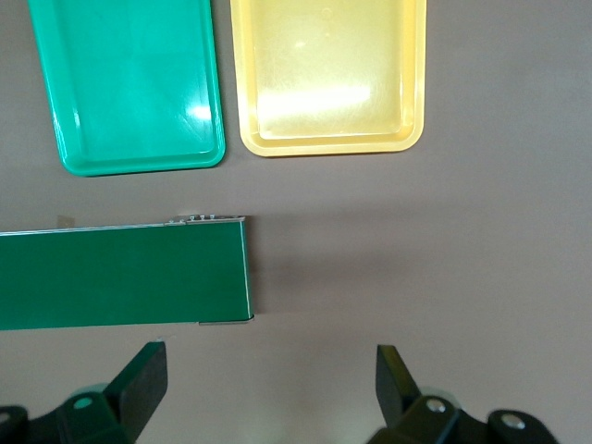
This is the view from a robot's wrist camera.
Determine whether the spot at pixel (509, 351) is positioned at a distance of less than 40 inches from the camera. Yes
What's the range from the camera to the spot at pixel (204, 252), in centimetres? 51.4
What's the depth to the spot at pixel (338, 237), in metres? 0.576
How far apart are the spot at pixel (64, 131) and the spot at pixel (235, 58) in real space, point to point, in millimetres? 284
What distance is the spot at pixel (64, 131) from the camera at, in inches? 21.1
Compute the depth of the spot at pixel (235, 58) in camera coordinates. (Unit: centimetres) 50.3
